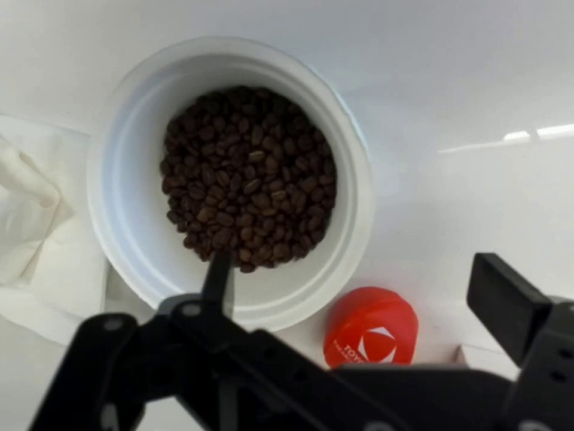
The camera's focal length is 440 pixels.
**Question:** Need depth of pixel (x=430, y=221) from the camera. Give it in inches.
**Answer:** 10.3 inches

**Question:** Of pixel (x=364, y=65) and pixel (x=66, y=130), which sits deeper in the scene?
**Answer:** pixel (x=66, y=130)

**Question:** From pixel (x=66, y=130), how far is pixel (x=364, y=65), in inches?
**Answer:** 8.1 inches

